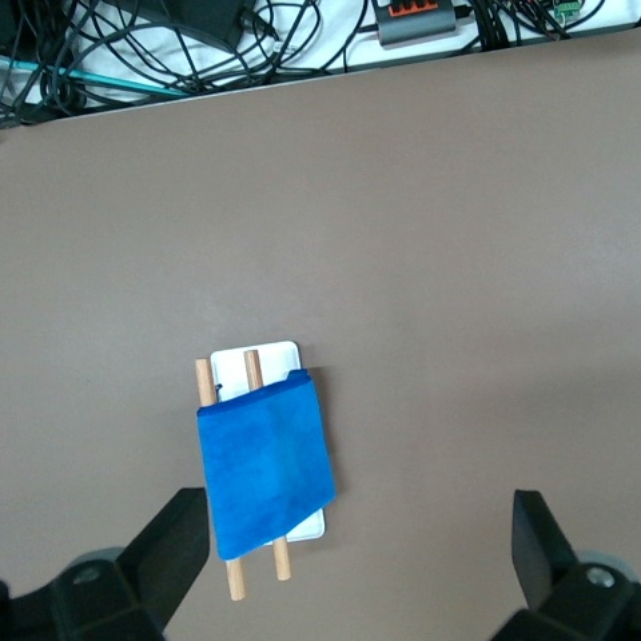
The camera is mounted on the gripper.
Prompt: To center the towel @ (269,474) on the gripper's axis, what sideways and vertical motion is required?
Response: 4.5 inches left / 4.7 inches down.

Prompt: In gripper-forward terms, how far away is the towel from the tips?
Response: 13.7 inches.

